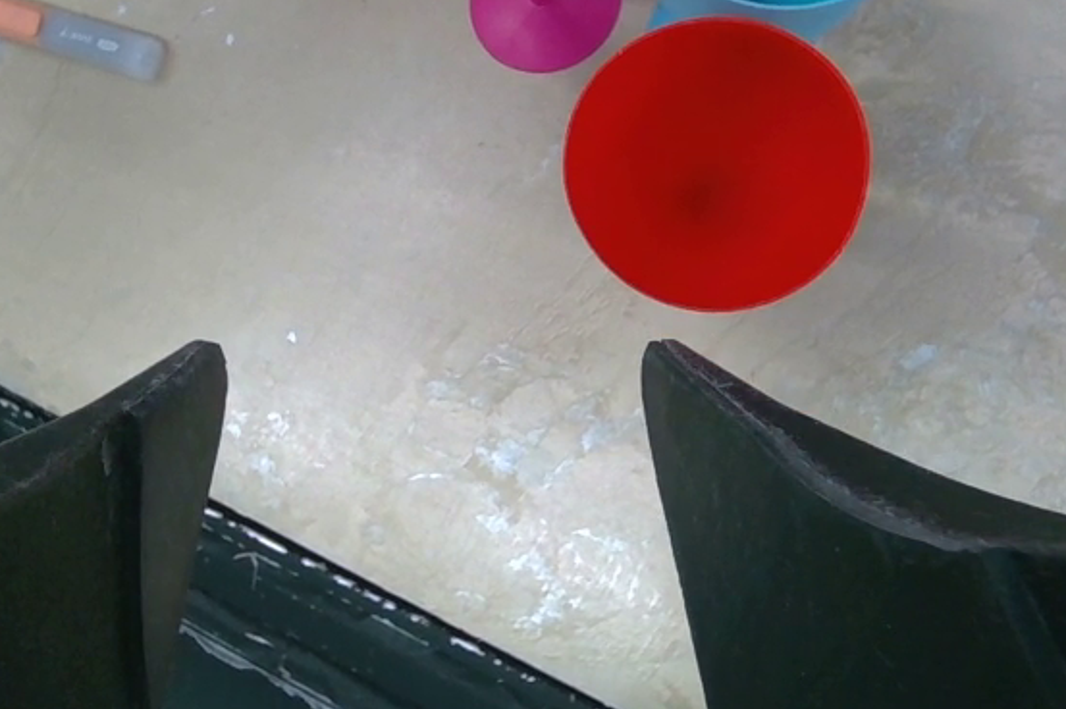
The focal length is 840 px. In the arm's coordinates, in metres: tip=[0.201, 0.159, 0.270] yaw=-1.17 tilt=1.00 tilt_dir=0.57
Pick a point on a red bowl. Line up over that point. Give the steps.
Red bowl: pixel (718, 130)
Spot straight below the gripper: (576, 346)
Offset right in the picture ~ 0.060 m
Offset up in the picture ~ 0.071 m
Picture right, in the arm's axes = (cos(yaw), sin(yaw)) = (cos(-1.17), sin(-1.17)) = (0.390, -0.921)
Picture up, in the arm's axes = (-sin(yaw), cos(yaw)) = (0.921, 0.390)
Move = offset right * picture right + offset up * picture up = 0.060 * (0.390, -0.921) + 0.071 * (0.921, 0.390) = (0.089, -0.028) m
New position = tip + move = (0.201, 0.159) + (0.089, -0.028) = (0.290, 0.131) m
Length of the move = sqrt(0.089**2 + (-0.028)**2) = 0.093 m
Already lined up (within 0.02 m)? 0.093 >= 0.02, so no
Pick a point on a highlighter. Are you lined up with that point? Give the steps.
Highlighter: pixel (20, 20)
Spot straight below the gripper: (576, 346)
Offset right in the picture ~ -0.304 m
Offset up in the picture ~ 0.182 m
Picture right, in the arm's axes = (cos(yaw), sin(yaw)) = (cos(-1.17), sin(-1.17)) = (0.390, -0.921)
Picture up, in the arm's axes = (-sin(yaw), cos(yaw)) = (0.921, 0.390)
Move = offset right * picture right + offset up * picture up = -0.304 * (0.390, -0.921) + 0.182 * (0.921, 0.390) = (0.049, 0.351) m
New position = tip + move = (0.201, 0.159) + (0.049, 0.351) = (0.250, 0.510) m
Length of the move = sqrt(0.049**2 + 0.351**2) = 0.354 m
Lined up (within 0.02 m)? 0.354 >= 0.02, so no
